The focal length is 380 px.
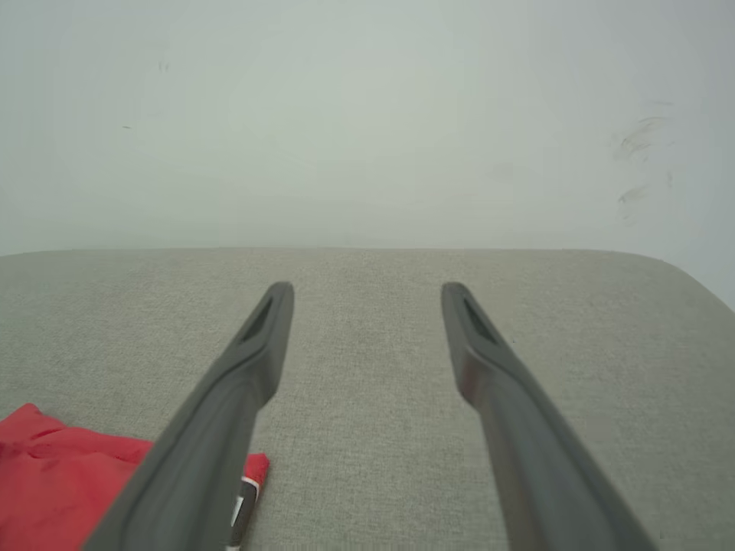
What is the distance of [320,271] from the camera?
1.529 ft

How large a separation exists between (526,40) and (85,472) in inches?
26.33

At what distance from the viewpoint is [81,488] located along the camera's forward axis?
8.76 inches

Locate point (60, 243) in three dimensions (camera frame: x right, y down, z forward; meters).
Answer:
(-0.661, -0.068, 0.779)

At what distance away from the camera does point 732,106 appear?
0.522 meters

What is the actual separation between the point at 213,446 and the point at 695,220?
0.808 metres

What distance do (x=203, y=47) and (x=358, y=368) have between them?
54.5 centimetres

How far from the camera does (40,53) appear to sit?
58.2cm

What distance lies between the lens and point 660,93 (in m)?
0.526

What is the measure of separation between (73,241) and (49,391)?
601 mm

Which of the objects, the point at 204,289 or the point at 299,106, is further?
the point at 299,106

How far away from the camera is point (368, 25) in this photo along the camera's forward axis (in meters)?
0.521

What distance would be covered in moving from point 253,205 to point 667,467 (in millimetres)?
653

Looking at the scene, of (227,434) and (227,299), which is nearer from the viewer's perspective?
(227,434)

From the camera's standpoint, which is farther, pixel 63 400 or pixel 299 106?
pixel 299 106

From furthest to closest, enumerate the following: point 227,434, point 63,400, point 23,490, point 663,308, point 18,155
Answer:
point 18,155 → point 663,308 → point 63,400 → point 23,490 → point 227,434

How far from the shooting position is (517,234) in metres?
0.661

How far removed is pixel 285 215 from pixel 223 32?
0.972 feet

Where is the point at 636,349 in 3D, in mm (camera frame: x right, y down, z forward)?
(240, 66, 329)

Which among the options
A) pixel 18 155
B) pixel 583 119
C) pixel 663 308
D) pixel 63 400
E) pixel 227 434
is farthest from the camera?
pixel 18 155

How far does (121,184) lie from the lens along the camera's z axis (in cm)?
69.1

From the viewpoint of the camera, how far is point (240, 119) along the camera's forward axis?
60.5 cm

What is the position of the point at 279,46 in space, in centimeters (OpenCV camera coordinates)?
(-13.1, -34.1, 54.4)
